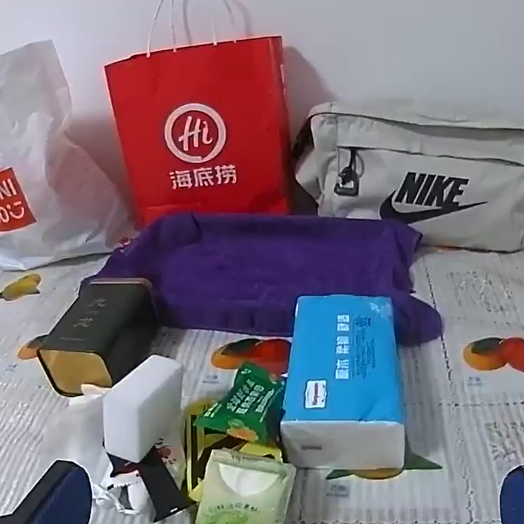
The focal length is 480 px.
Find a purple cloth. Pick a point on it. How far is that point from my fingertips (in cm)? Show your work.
Where the fingertips would meet: pixel (300, 459), depth ≈ 12.9 cm
Purple cloth: pixel (236, 273), depth ≈ 59.7 cm
Ahead = object depth - fingertip depth = 59.7 - 12.9 = 46.8 cm
Right of the fingertips ≈ -7.6 cm
Down from the fingertips ≈ -10.3 cm
Straight-line distance = sqrt(ahead^2 + right^2 + down^2) = sqrt(46.8^2 + (-7.6)^2 + (-10.3)^2) = 48.5 cm
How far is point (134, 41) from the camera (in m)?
0.627
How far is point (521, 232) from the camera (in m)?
0.599
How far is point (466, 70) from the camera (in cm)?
64.9
